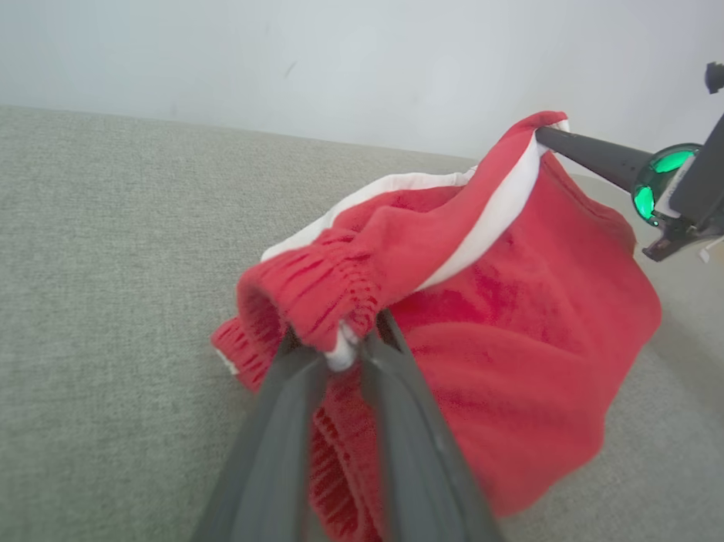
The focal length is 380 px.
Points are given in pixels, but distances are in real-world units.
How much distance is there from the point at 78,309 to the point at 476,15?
1.755ft

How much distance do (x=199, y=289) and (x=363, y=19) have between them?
39.9 cm

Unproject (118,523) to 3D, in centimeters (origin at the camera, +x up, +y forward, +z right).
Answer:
(-6.5, 8.5, -6.3)

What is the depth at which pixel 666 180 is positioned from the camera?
21.7 cm

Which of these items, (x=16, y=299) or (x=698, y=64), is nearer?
(x=16, y=299)

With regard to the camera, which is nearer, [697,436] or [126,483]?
[126,483]

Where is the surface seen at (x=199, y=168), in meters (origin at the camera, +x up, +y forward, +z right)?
(0.062, 0.218, -0.098)

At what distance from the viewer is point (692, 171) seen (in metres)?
0.197

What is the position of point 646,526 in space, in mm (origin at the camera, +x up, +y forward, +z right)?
(-115, 165, 128)

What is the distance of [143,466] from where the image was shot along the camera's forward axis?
0.316 feet

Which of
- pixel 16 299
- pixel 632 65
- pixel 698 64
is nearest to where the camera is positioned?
pixel 16 299

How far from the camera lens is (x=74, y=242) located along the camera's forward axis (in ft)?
0.457

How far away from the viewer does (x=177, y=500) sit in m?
0.094

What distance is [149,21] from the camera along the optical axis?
33.1 cm

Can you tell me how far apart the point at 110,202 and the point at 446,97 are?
0.484 m

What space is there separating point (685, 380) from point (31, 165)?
0.423 metres

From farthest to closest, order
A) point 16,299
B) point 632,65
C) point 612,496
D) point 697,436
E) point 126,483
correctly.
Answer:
point 632,65
point 697,436
point 612,496
point 16,299
point 126,483

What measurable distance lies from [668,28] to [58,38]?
0.836 m

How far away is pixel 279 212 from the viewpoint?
21.6 centimetres

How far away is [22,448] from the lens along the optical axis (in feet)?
0.283

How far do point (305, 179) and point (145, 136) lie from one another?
0.106 m

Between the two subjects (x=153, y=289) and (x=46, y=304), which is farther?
(x=153, y=289)

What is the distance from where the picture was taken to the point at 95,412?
0.100m
